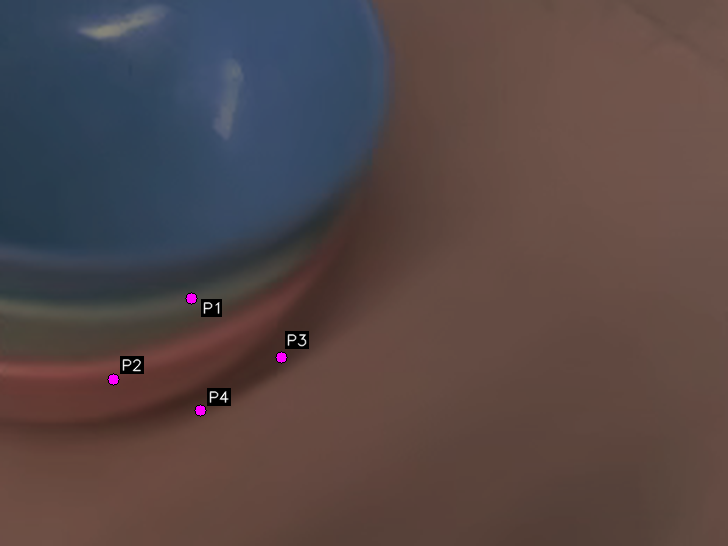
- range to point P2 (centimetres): 21.1
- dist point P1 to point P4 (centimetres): 6.1
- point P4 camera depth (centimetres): 25.9
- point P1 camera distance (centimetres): 20.5
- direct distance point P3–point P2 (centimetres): 6.8
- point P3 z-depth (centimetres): 27.3
